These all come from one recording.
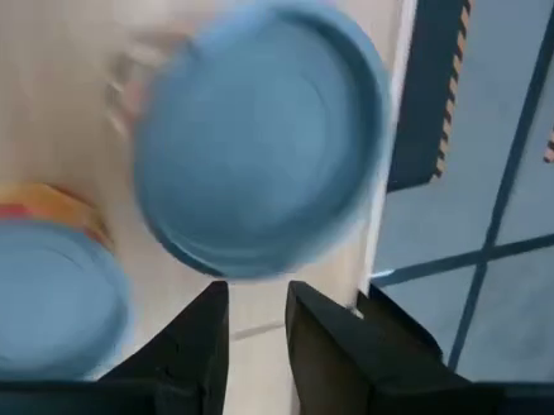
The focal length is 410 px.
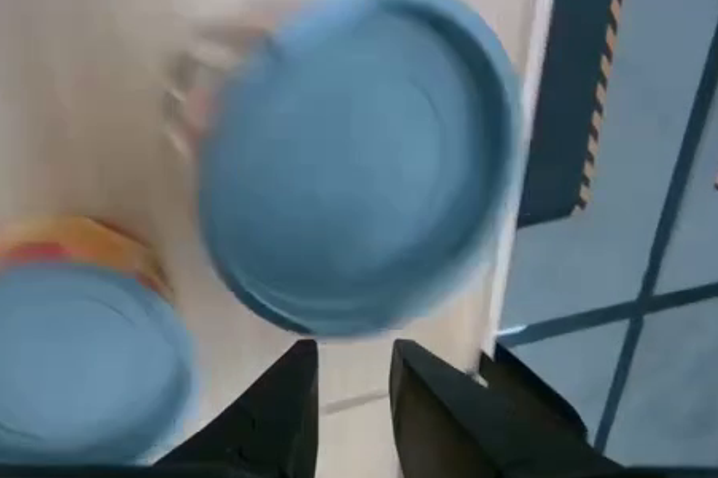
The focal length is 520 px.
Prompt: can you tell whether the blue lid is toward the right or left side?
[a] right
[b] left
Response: b

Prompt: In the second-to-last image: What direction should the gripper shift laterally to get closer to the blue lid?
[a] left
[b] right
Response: a

